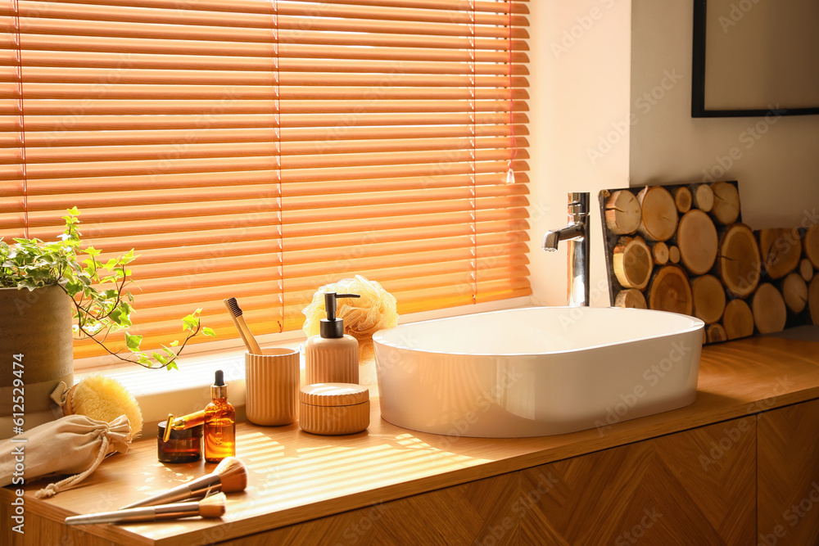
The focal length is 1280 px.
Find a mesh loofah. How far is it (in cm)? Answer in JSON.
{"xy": [355, 308], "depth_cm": 168.5}
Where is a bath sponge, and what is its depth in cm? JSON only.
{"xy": [103, 402], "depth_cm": 146.6}
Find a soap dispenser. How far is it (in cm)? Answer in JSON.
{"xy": [332, 349], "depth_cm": 160.2}
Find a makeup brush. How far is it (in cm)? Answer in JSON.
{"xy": [156, 512], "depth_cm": 127.7}
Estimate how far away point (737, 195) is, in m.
2.042
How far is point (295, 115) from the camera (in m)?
1.860
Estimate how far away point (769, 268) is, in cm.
206.9
